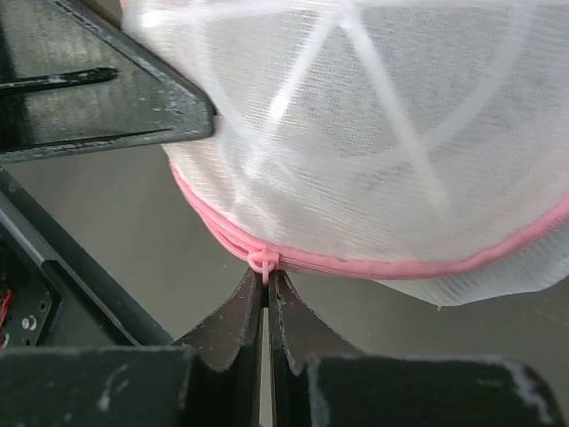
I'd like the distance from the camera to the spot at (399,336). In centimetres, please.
20.6 centimetres or so.
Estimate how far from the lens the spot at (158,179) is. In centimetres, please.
I'd estimate 30.5 centimetres.
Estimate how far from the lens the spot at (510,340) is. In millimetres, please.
It's 181 millimetres away.
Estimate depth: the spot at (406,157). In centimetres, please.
11.3 centimetres from the camera.
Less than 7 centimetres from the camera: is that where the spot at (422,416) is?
Yep
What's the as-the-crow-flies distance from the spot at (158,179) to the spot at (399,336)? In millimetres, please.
Roughly 207 millimetres.
